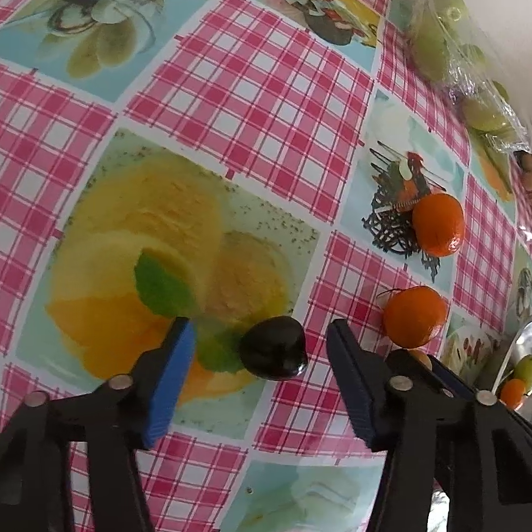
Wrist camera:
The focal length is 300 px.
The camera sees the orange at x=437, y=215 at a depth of 15.6 cm.
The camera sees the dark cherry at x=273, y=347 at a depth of 11.9 cm.
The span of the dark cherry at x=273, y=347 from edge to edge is 2.8 cm.
